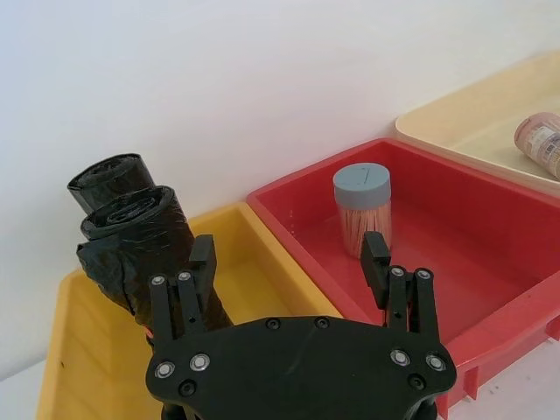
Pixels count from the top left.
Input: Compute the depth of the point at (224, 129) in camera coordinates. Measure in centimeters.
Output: Roughly 32.5 centimeters from the viewpoint.
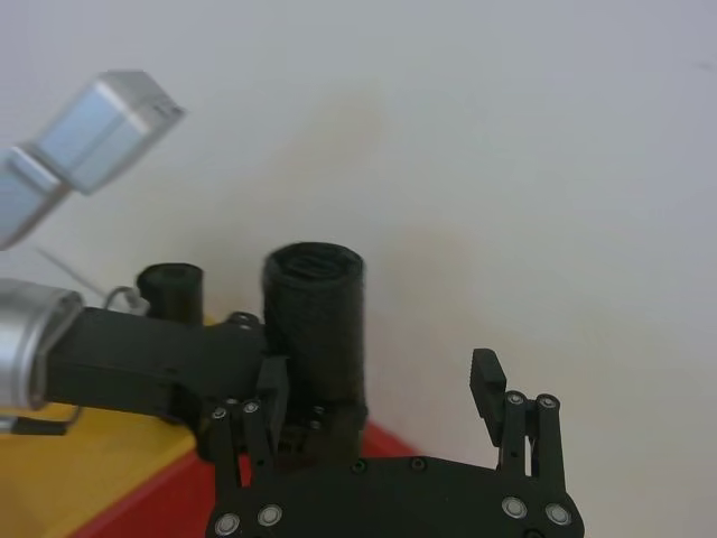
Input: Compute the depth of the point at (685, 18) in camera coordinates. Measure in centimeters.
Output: Roughly 20.3 centimeters from the viewpoint.
